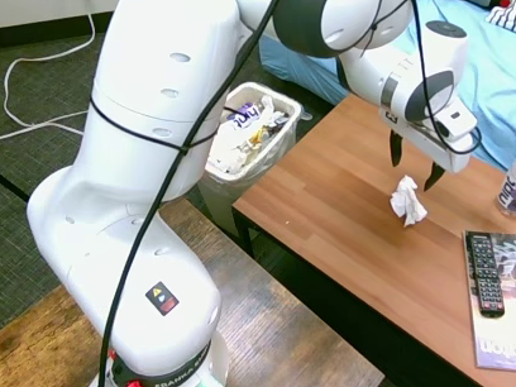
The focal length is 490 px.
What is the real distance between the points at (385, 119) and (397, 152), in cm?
7.5
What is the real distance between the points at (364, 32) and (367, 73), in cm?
22.3
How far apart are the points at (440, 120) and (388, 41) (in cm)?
30.1
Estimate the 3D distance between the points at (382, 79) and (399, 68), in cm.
2.9
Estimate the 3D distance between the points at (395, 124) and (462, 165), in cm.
15.3
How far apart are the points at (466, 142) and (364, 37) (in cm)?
37.6
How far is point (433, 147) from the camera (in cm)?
88.8
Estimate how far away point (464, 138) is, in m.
0.842
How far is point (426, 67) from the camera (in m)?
0.736
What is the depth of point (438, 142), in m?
0.876
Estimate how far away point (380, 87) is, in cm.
75.4
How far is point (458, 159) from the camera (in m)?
0.845
